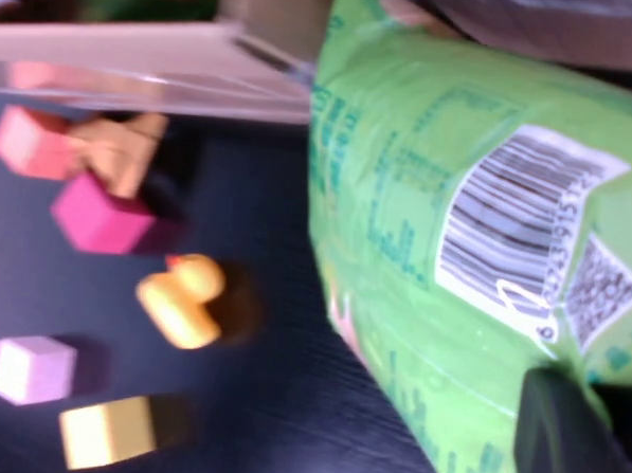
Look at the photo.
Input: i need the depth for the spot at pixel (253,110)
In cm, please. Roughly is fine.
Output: Roughly 35cm.
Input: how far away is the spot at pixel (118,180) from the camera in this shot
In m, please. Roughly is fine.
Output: Roughly 0.43m.
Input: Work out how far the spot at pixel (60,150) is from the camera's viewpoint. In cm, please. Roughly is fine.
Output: Roughly 47cm.
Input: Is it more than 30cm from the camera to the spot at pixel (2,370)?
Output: Yes.
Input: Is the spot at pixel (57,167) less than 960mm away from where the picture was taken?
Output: Yes.
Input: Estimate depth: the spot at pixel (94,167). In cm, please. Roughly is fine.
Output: Roughly 44cm.
